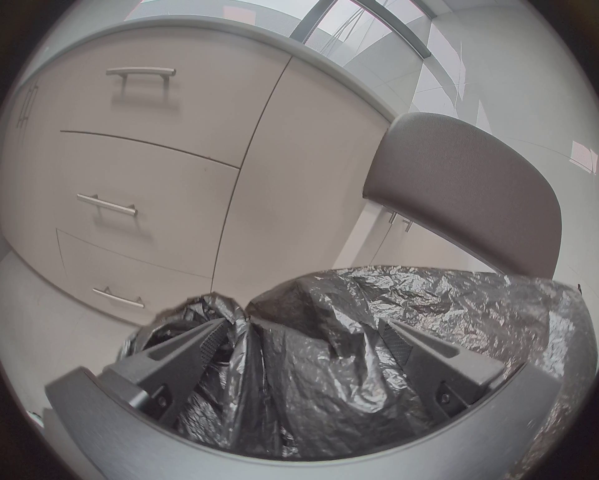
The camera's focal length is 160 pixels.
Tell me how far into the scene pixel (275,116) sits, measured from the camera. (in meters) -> About 0.219 meters
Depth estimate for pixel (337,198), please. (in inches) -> About 12.5 inches
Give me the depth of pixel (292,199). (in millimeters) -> About 290 millimeters
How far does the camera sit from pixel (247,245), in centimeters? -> About 30.1 centimeters
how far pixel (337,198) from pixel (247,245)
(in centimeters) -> About 20.0 centimeters
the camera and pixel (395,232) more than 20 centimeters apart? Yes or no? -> Yes
